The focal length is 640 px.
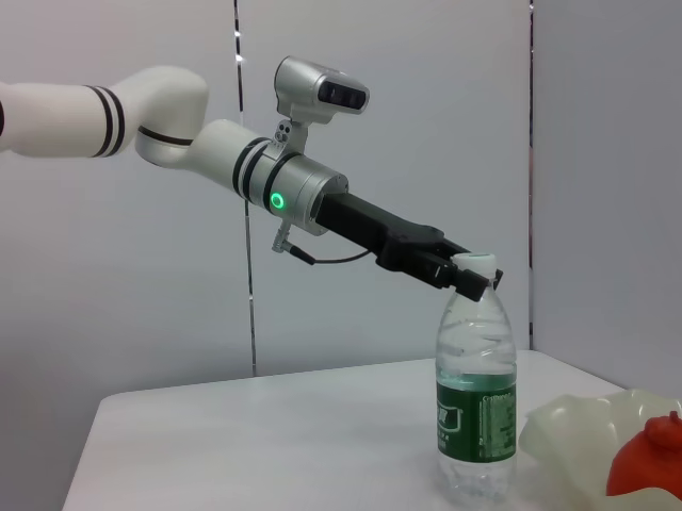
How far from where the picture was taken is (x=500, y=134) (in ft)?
2.98

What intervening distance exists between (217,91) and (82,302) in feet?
1.05

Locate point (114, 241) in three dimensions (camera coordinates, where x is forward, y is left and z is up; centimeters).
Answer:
(82.5, 29.7, 2.0)

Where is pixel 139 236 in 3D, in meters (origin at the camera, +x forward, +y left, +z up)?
(0.831, 0.268, 0.026)

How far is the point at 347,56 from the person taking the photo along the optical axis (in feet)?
2.81

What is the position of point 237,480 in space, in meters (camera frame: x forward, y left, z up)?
(0.550, 0.094, -0.190)

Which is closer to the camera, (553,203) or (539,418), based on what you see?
(539,418)

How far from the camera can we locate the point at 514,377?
0.47 metres

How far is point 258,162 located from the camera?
54.5 centimetres

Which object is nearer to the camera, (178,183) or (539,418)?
(539,418)

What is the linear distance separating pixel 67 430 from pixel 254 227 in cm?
35.3

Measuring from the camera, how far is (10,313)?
2.639 ft

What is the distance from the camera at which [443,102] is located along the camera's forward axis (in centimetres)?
88.7

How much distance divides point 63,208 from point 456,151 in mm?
519

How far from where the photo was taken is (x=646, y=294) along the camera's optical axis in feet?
2.35

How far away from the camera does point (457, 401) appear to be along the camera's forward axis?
469 millimetres

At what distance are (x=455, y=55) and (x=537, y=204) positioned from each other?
236 millimetres

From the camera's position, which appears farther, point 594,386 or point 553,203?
point 553,203

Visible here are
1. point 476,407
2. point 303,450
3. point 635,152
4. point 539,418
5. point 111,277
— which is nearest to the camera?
point 476,407

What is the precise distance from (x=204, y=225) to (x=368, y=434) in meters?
0.37

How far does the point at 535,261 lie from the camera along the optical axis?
92.9 cm

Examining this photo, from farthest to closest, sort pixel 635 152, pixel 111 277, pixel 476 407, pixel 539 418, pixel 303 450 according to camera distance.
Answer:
pixel 111 277 → pixel 635 152 → pixel 303 450 → pixel 539 418 → pixel 476 407

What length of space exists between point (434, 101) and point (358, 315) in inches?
12.33
